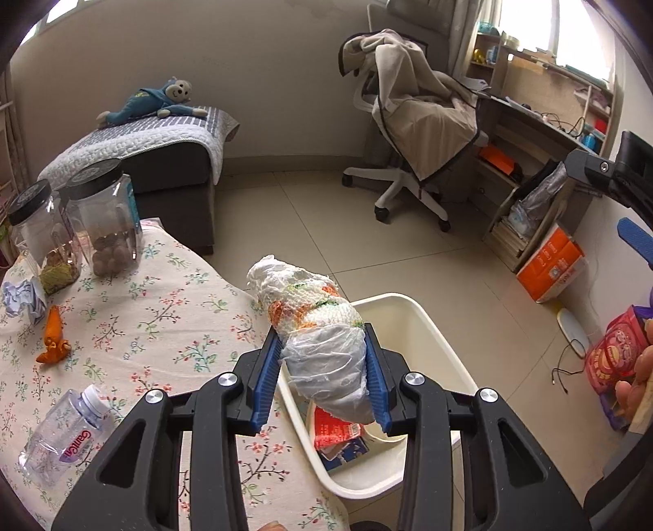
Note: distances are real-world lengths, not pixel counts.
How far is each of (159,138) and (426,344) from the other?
66.4 centimetres

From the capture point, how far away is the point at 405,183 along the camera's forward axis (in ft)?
3.56

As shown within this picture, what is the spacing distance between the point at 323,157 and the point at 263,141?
1.129ft

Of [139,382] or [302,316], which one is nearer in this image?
[302,316]

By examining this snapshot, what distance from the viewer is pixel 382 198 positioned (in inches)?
39.24

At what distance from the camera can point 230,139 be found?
3.058 ft

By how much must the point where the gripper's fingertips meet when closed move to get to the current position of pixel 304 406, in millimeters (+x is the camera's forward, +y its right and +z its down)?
(278, -31, 210)

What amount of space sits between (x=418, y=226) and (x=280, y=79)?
0.93 metres

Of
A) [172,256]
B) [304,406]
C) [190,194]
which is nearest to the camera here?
[172,256]

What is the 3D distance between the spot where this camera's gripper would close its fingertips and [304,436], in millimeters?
139

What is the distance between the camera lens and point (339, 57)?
750mm

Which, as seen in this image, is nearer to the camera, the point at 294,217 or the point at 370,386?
the point at 370,386

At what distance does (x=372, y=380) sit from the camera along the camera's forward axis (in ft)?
0.27

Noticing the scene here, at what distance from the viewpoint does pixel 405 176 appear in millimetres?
1075

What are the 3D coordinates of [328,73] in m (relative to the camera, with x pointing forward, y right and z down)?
(0.943, 0.033, -0.949)

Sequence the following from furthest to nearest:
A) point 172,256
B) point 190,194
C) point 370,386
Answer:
point 190,194 > point 172,256 > point 370,386

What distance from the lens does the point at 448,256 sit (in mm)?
928

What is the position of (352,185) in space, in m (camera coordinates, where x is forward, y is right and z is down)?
(1.225, 0.153, -0.434)

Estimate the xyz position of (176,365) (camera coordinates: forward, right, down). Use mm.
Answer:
(227, -158, 103)

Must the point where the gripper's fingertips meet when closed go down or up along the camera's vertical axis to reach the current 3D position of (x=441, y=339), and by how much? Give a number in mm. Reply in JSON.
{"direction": "down", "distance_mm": 58}

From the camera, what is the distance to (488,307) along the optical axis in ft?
2.47

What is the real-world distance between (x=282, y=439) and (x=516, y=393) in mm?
724

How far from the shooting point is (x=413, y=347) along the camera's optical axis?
1.158 ft

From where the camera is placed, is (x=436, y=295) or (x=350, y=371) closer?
(x=350, y=371)

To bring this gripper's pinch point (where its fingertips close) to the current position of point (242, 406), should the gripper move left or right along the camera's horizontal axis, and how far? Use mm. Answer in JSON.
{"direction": "left", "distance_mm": 24}

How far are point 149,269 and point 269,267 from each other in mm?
306

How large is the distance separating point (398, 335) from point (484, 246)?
99.7 cm
